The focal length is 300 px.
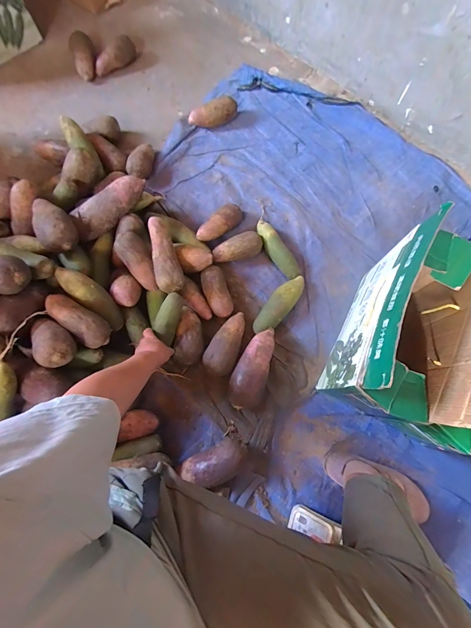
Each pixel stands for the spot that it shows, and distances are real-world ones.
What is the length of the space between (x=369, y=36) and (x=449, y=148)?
1.258ft

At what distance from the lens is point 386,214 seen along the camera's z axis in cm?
87.1

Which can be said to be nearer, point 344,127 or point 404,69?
point 404,69

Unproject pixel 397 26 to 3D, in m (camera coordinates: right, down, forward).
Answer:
(0.409, -0.730, 0.773)

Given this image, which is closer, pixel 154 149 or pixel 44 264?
pixel 44 264

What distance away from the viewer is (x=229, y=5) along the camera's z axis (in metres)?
1.047

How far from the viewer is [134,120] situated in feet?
3.151

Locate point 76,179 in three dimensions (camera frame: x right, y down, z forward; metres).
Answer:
(-0.398, -0.337, 0.764)

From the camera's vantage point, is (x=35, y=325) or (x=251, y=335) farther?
(x=251, y=335)

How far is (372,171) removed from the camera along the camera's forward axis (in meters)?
0.912

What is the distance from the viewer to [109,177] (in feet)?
2.748

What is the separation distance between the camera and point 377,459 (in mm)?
739

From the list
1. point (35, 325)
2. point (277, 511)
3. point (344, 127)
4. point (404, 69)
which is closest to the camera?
point (35, 325)

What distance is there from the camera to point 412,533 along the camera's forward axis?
383mm

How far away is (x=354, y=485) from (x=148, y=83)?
4.147 ft

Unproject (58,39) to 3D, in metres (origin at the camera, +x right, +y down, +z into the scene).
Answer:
(-0.585, -0.910, 1.008)

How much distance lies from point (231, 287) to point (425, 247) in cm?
47.4

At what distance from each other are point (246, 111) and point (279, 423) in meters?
0.950

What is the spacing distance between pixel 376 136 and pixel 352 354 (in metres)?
0.724

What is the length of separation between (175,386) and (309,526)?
424mm

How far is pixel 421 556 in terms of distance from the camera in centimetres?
34.5

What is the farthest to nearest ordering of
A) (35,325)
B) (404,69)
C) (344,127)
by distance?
(344,127) → (404,69) → (35,325)

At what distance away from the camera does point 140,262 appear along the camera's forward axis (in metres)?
0.728
